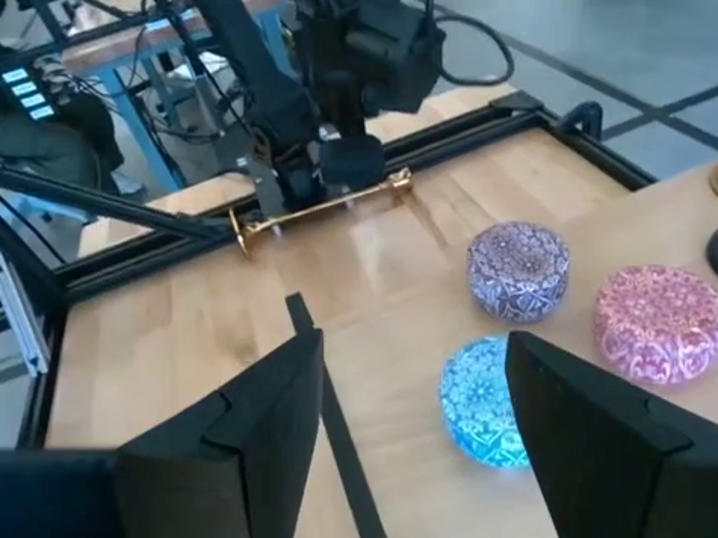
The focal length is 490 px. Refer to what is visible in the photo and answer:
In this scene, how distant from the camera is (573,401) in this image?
0.077m

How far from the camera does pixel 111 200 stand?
0.607m

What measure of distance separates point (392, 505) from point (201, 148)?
2.315m

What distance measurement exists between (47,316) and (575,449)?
0.723 m

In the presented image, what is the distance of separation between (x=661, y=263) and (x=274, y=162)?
0.467m

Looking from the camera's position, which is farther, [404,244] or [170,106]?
[170,106]

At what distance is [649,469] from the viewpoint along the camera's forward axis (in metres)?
0.060

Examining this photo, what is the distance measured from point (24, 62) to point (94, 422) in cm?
165.7

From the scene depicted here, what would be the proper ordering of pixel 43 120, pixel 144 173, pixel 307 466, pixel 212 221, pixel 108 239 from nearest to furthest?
pixel 307 466 < pixel 212 221 < pixel 108 239 < pixel 43 120 < pixel 144 173

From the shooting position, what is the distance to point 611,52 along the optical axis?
101.71 inches

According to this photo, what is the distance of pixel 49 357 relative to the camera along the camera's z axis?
599 mm

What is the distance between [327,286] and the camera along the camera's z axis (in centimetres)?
58.4

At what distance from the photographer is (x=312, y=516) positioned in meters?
0.398

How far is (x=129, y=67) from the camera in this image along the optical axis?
1666mm

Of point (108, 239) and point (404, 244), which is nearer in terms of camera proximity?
point (404, 244)

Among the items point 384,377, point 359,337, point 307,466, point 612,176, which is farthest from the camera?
point 612,176

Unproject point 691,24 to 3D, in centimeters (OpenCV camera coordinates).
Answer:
(182.7, -133.9, 260.3)

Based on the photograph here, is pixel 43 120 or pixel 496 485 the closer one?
pixel 496 485

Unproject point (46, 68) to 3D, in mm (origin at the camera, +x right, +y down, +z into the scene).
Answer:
(-1076, -690, 1707)

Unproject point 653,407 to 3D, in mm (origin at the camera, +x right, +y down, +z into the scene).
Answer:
(42, 20, 69)

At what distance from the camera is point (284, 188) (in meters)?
0.677

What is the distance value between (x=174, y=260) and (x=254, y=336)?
0.657 ft
